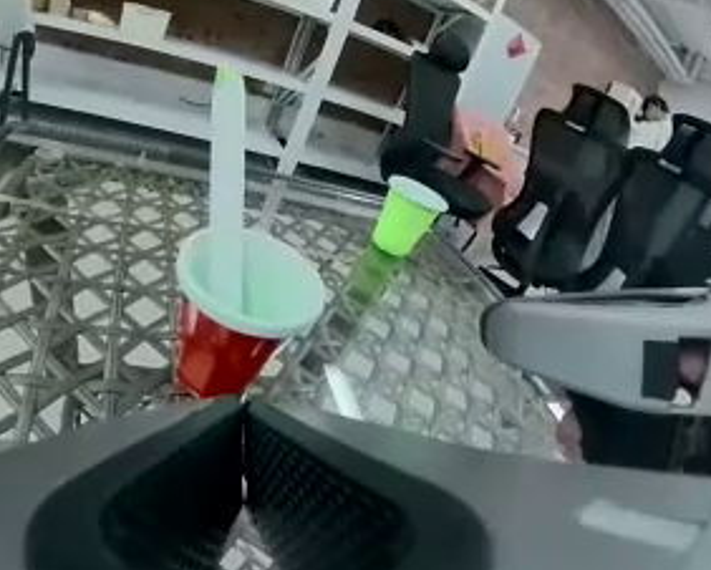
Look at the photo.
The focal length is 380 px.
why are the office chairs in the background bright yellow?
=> they're not yellow, they're black
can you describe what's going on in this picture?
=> a gripper is pointed at a see-through table with a woven lattice pattern under it, and two colorful cups are standing on top. one of the cups has a long pale stick-like thing poking out of it. behind the table there are white shelves and several office chairs.
Estimate the distance from the camera to pixel (566, 13). Measure in cm. Answer in JSON.
=> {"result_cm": 311.6}
I need to know if the red cup at (238, 321) is closer than 30 cm to the camera. Answer in JSON.
=> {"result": true}
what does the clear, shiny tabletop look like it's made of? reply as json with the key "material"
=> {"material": "glass"}
What's the camera's distance to pixel (74, 354)? Measure in cm. Answer in JSON.
=> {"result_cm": 18.7}
I'd like to know how much farther pixel (581, 66) is than the pale straw at (228, 150) from where the camera is. Measure in cm. Answer in JSON.
=> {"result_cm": 342.4}
